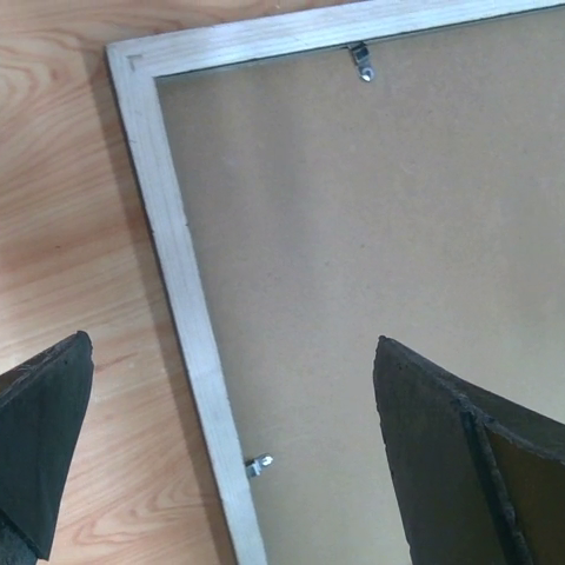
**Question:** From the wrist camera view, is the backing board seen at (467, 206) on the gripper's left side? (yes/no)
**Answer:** No

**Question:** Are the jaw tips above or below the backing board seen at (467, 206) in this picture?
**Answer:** Below

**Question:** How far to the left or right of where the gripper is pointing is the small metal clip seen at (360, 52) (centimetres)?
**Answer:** 5.9cm to the right

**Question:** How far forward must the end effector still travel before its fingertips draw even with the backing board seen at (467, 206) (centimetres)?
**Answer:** About 12.7cm

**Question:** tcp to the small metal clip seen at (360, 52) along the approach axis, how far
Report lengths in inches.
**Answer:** About 6.1in

